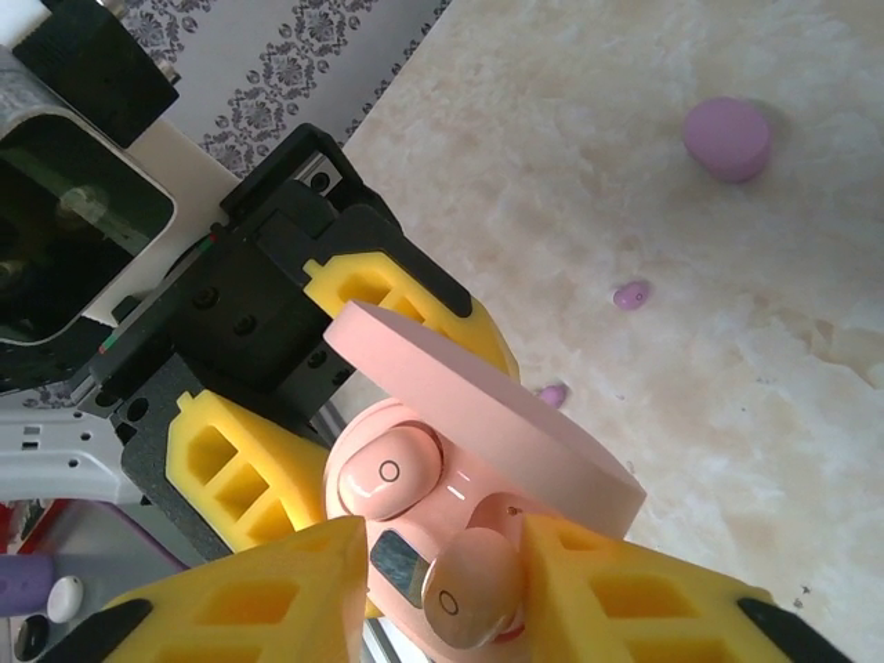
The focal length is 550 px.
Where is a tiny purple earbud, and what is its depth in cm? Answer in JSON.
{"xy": [630, 297], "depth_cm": 36.5}
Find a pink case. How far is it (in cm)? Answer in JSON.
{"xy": [514, 456], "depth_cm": 7.3}
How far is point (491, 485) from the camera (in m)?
0.101
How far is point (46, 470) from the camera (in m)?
0.340
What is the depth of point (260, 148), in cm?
64.1
